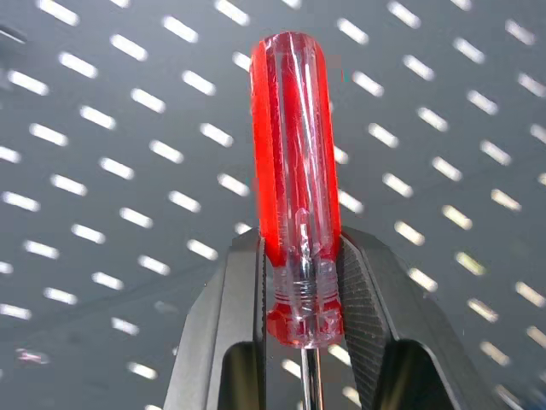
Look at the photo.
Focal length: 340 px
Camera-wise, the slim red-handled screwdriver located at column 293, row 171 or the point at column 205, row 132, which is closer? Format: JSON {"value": "slim red-handled screwdriver located at column 293, row 171"}
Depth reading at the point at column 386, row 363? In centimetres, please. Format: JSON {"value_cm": 6.2}
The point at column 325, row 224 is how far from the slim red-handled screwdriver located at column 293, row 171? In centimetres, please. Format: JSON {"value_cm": 1.7}
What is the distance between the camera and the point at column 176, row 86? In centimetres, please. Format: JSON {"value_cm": 15.4}
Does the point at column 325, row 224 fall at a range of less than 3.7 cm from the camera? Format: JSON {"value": false}
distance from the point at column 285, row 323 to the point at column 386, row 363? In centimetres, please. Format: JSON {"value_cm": 3.5}
